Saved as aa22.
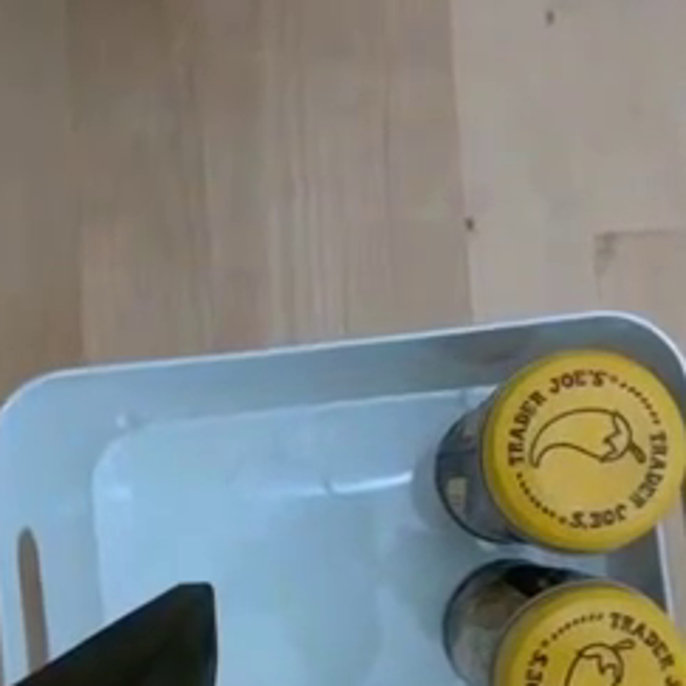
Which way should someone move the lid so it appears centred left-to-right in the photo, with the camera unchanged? left
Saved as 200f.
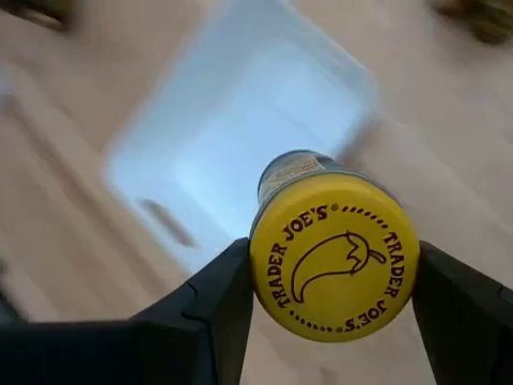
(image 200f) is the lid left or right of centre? right
